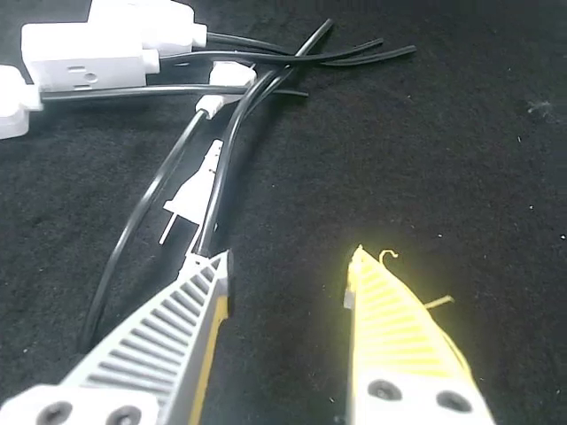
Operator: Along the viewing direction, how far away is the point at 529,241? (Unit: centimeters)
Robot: 21.3 cm
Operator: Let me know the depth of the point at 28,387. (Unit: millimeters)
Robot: 148 mm
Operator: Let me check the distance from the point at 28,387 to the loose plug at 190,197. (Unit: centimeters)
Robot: 9.2 cm
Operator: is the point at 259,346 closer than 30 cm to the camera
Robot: yes
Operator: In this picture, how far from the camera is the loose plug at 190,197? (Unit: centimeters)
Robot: 17.3 cm
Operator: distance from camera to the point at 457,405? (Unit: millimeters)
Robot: 75 mm
